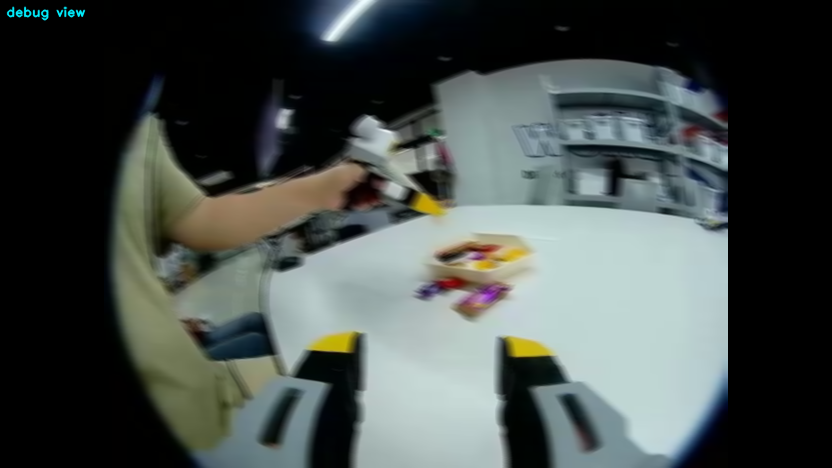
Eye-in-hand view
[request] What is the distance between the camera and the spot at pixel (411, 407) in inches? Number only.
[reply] 5.2
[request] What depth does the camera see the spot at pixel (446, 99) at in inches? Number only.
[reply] 99.3
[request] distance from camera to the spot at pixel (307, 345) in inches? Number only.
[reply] 8.5
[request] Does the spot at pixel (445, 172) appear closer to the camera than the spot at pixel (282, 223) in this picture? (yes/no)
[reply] no
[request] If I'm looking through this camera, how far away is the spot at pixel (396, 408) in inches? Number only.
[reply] 5.2
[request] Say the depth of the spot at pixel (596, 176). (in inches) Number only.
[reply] 60.2
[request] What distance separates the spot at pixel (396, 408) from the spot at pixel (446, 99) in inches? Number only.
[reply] 130.9
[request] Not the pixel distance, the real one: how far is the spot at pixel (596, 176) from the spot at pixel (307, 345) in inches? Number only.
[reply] 97.7
